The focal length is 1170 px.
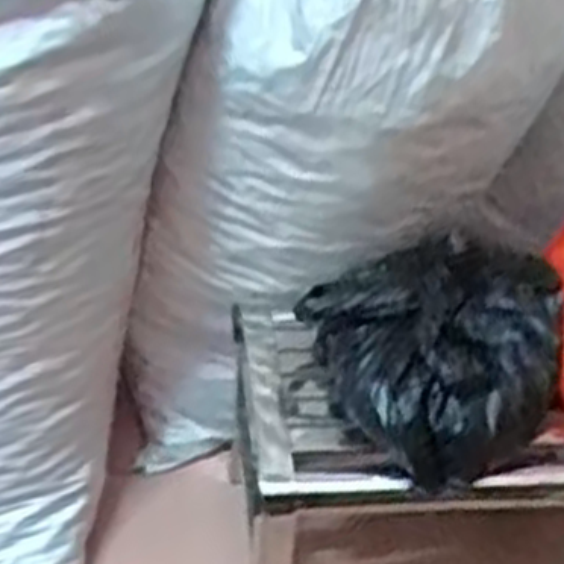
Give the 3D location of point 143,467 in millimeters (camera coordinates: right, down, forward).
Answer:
(-128, 171, 1087)

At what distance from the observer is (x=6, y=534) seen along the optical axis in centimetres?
93.0

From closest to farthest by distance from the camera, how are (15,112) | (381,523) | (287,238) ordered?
(15,112) < (381,523) < (287,238)

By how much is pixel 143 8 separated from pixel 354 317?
27.0 cm

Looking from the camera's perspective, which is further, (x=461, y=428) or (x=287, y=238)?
(x=287, y=238)

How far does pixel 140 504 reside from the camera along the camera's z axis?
104.1 cm

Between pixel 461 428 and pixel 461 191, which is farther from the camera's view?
pixel 461 191

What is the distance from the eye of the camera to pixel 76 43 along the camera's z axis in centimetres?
75.1

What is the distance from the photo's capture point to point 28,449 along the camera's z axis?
916mm

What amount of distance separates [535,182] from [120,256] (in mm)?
404

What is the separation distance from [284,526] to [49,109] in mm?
334

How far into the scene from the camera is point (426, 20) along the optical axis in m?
0.769

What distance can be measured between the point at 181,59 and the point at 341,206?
164mm

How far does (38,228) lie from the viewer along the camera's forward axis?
82.2 centimetres

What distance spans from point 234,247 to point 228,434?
7.74 inches

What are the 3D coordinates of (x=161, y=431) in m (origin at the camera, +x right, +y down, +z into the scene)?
(-0.110, 0.136, 1.075)

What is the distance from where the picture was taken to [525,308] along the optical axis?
860mm

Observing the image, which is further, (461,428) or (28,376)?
(28,376)

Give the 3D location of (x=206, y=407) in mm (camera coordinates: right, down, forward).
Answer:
(-68, 112, 1061)

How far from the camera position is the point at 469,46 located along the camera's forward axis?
0.781 m

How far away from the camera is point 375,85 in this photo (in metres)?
0.807

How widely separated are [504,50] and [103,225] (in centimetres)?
31.1

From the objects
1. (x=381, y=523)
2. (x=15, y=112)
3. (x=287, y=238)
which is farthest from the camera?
(x=287, y=238)
